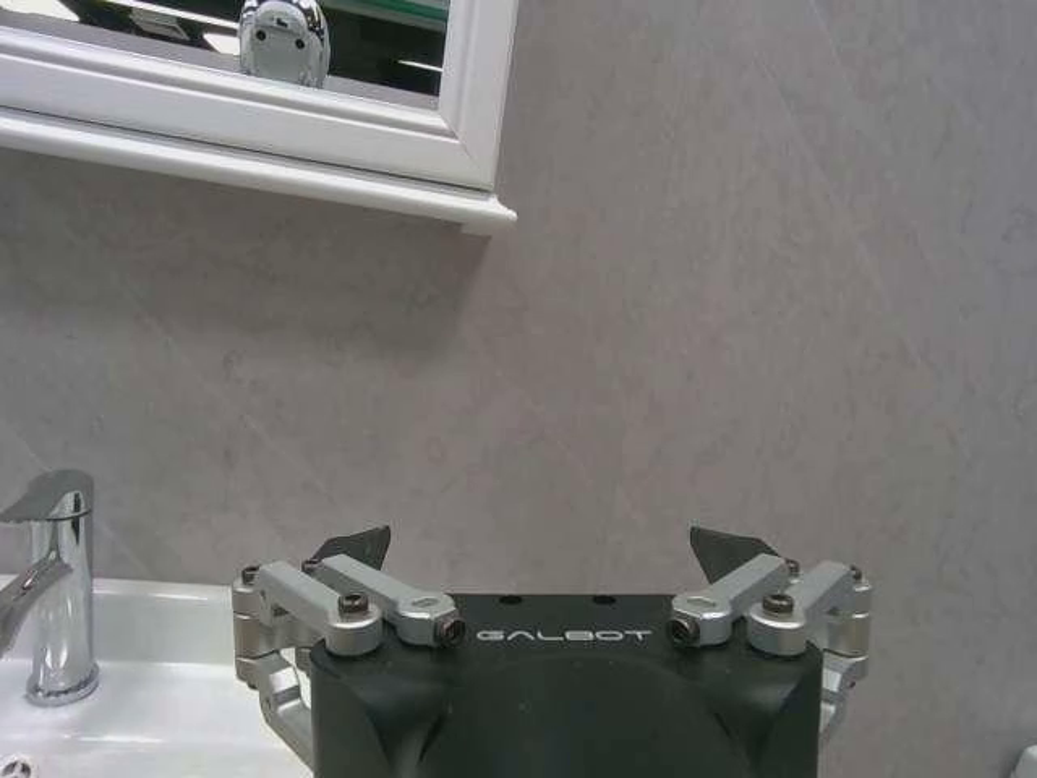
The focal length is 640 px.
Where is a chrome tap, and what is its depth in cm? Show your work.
Position in the image: (52, 590)
Edges: (44, 474), (50, 706)
Apparent size = sqrt((50 - 44)^2 + (706 - 474)^2) = 232 px
True size: about 18.1 cm
Distance = focal length * true size / apparent size = 640 * 18.1 / 232 = 49.9 cm
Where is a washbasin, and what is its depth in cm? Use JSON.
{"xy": [170, 712], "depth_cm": 50.4}
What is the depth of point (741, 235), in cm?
56.0
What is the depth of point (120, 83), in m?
0.394
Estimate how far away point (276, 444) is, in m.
0.557
